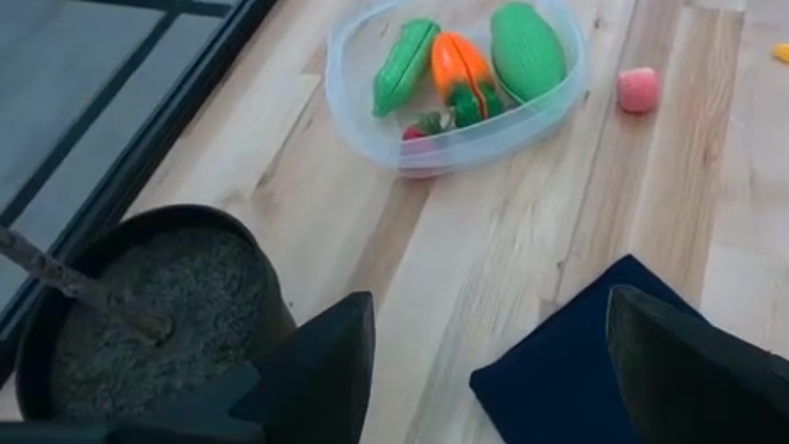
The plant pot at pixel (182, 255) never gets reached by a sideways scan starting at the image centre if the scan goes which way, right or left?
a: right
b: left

a

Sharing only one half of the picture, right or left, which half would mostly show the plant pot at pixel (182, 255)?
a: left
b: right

a

